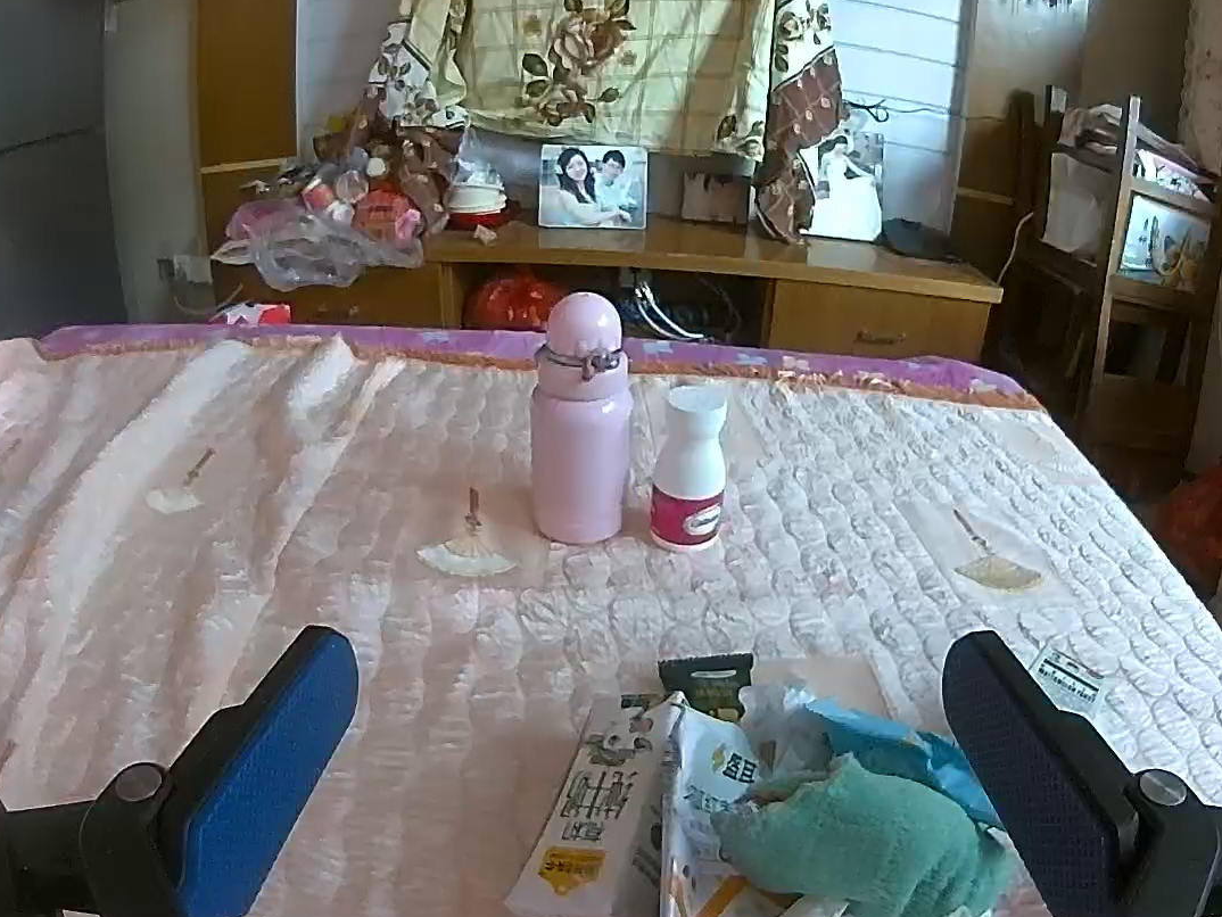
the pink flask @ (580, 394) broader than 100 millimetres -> no
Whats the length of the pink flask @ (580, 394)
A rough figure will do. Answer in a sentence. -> It's 170 millimetres long.
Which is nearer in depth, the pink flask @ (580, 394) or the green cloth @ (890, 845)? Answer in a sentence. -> The green cloth is closest.
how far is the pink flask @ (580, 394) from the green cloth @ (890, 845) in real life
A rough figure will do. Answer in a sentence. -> That's roughly 308 millimetres.
